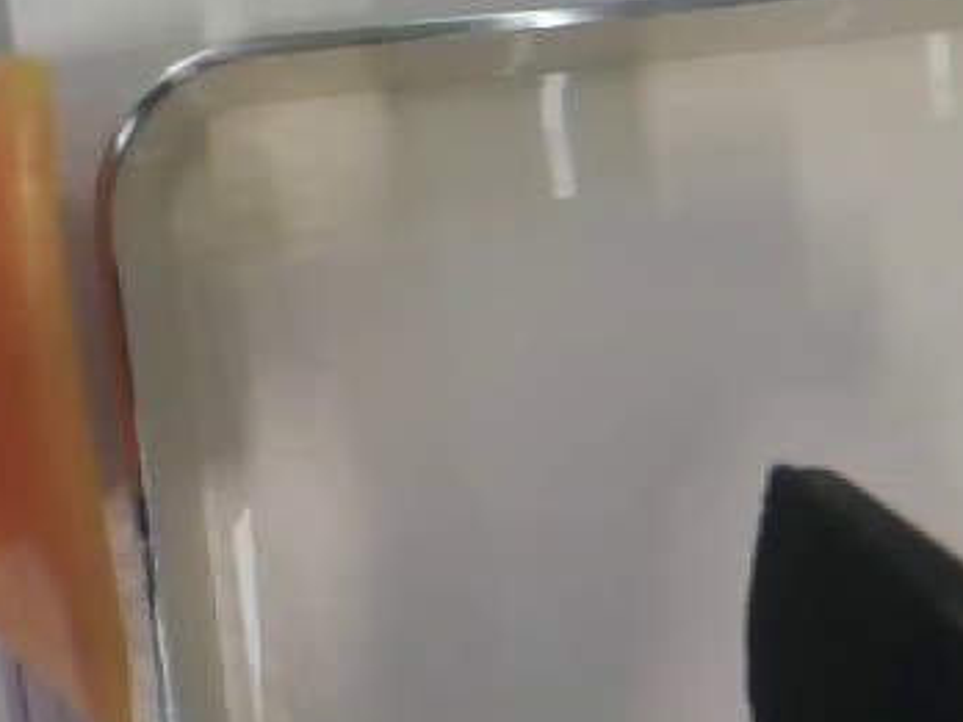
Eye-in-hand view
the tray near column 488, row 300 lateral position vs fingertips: 1 inch right
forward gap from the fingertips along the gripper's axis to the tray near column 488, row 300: 5 inches
